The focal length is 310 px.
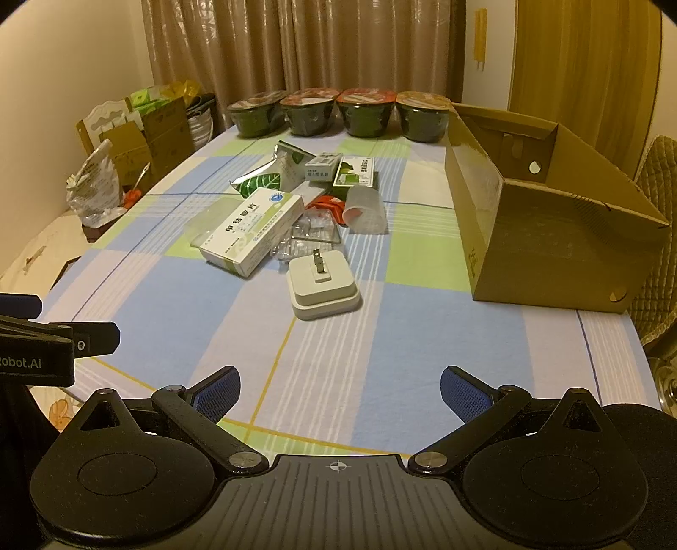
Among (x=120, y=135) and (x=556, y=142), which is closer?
(x=556, y=142)

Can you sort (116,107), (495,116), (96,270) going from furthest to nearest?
1. (116,107)
2. (495,116)
3. (96,270)

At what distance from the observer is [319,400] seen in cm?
24.4

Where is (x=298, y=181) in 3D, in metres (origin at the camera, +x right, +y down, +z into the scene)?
(-0.057, -0.172, 0.469)

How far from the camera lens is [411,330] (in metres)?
0.285

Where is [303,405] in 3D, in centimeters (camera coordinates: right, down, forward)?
(-2.6, 9.0, 24.1)

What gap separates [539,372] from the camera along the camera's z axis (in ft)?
0.777

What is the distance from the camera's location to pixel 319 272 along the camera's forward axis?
30.9 centimetres

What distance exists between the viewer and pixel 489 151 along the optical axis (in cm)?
47.1

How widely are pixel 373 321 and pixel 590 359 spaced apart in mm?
230

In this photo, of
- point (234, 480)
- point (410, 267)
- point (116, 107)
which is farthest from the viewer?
point (116, 107)

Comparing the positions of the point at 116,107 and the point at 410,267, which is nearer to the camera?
the point at 410,267

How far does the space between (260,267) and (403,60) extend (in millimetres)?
1485

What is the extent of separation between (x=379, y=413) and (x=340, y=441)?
0.122 feet

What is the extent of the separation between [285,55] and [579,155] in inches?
58.88

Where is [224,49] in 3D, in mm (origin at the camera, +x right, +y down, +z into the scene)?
(-621, -1351, 1300)

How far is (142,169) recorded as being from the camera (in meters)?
1.089

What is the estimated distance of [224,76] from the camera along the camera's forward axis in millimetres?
1406

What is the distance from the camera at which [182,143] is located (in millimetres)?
1288

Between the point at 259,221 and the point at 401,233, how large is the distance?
6.90 inches

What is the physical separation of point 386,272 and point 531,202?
0.170 m

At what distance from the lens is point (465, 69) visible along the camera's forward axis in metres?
1.146

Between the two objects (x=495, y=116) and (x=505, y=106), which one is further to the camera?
(x=505, y=106)
